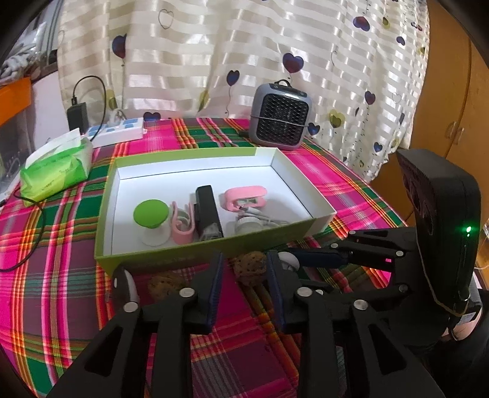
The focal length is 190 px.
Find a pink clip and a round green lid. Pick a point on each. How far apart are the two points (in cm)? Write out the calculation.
Pink clip: pixel (250, 195), depth ~ 20.8 cm
Round green lid: pixel (150, 213), depth ~ 15.2 cm
Difference across the image ~ 9.2 cm
Depth difference = 20.8 - 15.2 = 5.6 cm
Total distance = sqrt(difference across the image**2 + depth difference**2) = sqrt(9.2**2 + 5.6**2) = 10.8 cm
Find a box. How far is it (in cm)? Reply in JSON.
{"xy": [167, 176], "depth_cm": 23.9}
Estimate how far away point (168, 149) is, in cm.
30.1
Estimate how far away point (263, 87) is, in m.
0.302
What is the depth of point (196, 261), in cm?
15.3
